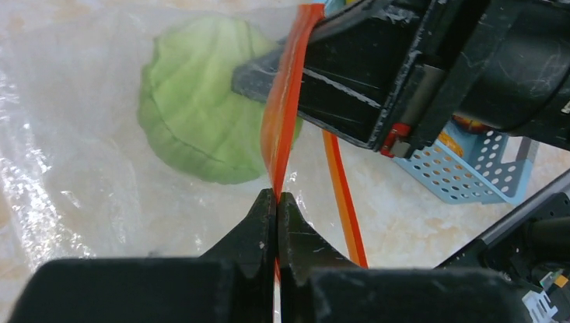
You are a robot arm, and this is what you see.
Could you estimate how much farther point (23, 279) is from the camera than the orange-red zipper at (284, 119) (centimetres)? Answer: 12.0
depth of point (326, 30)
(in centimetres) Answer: 15.4
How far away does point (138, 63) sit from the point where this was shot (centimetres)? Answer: 33.5
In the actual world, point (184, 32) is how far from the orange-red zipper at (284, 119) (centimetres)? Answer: 7.9
